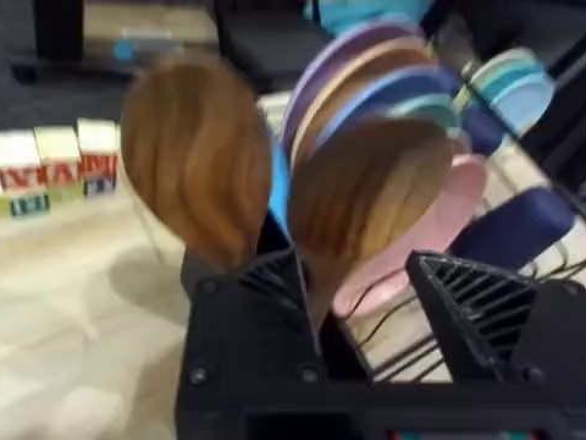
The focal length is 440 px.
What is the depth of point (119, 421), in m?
0.320
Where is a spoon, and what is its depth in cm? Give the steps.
Location: (197, 152)
Edge pixels: (151, 210), (254, 107)
Size in pixels = √((254 − 151)² + (210 − 107)²) = 146 px
Physical size ≈ 6.8 cm
Depth = focal length × physical size ÷ size in pixels = 440 × 6.8 ÷ 146 = 20.5 cm
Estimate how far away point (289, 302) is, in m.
0.151
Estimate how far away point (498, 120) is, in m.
0.479
